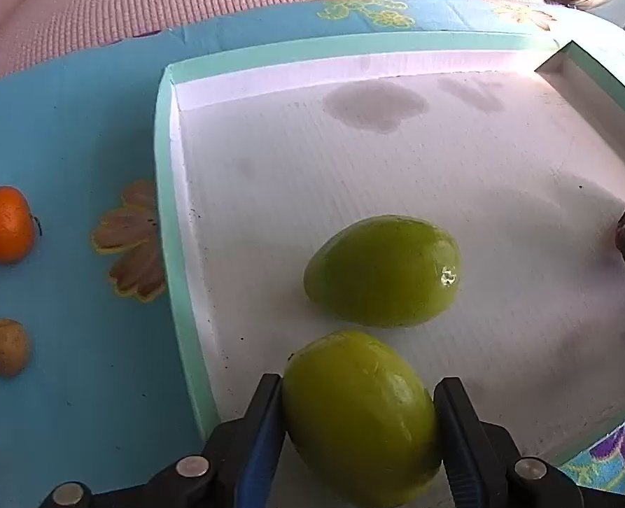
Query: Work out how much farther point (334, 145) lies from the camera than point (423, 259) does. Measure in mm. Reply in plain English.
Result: 79 millimetres.
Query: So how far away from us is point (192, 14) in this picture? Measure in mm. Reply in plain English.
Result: Point (192, 14) sits about 334 millimetres away.
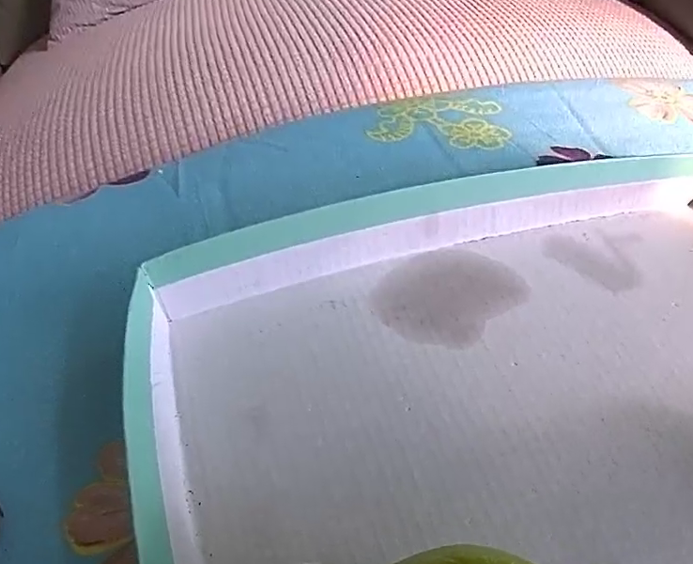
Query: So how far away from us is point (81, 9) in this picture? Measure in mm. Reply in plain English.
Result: Point (81, 9) sits about 574 millimetres away.
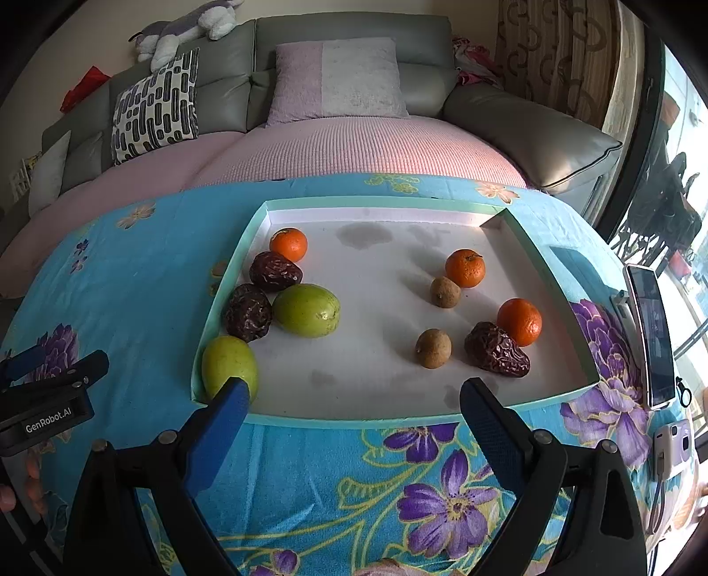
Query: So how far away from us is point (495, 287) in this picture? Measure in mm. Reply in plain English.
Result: Point (495, 287) sits about 234 millimetres away.
